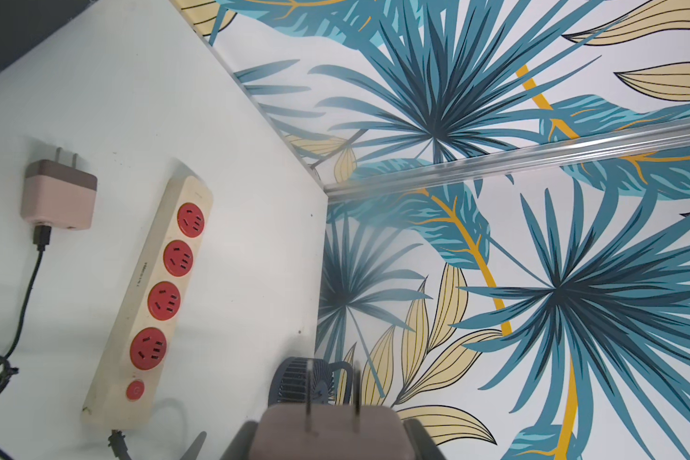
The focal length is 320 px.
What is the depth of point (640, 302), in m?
0.512
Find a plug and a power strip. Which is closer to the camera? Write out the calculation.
Plug: at (61, 189), depth ≈ 25.2 cm
Power strip: at (127, 376), depth ≈ 28.7 cm
Compare the depths: 25.2 < 28.7
Answer: plug
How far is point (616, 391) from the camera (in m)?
0.487
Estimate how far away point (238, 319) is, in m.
0.466
